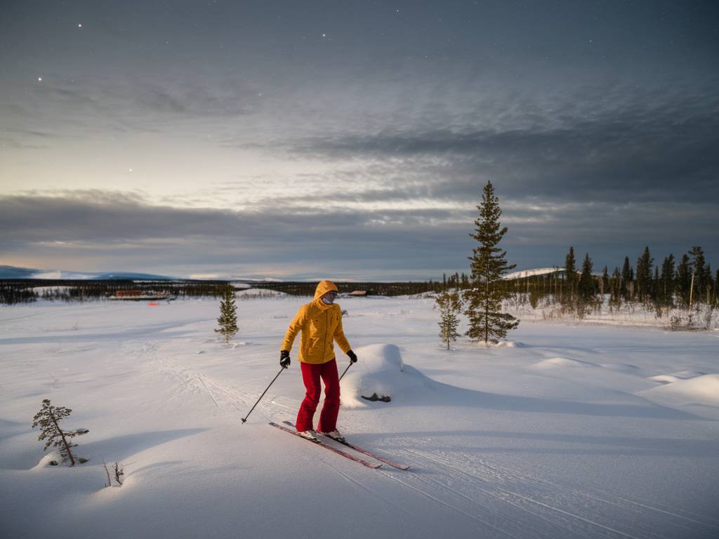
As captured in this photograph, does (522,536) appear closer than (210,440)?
Yes

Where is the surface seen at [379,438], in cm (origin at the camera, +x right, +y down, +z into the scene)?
(29, 246, 517)

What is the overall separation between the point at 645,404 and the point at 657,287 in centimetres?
6866

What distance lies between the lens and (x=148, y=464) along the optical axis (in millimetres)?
4402

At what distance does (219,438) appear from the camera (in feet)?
17.0

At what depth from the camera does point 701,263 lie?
168 feet

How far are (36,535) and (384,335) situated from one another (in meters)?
17.5

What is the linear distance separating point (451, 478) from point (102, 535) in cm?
339

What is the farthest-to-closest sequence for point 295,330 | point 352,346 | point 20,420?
point 352,346
point 20,420
point 295,330

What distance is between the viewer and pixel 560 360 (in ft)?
36.2

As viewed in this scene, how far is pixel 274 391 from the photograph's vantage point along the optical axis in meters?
7.80

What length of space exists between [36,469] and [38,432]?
2.20 metres

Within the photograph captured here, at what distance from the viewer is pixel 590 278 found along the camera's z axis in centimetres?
5731

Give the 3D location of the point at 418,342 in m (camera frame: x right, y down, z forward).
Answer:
(2.84, 3.51, 17.08)

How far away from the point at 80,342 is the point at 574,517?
22.5 meters

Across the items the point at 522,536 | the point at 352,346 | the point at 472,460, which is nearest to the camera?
the point at 522,536

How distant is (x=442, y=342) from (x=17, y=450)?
14659 millimetres

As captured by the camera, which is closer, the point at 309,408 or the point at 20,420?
the point at 309,408

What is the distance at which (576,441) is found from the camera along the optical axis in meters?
5.14

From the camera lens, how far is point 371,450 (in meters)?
4.76

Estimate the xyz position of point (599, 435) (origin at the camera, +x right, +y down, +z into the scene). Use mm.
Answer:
(3575, 2476, 5324)

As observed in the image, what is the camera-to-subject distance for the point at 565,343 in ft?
55.4

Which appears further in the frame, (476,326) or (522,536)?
(476,326)
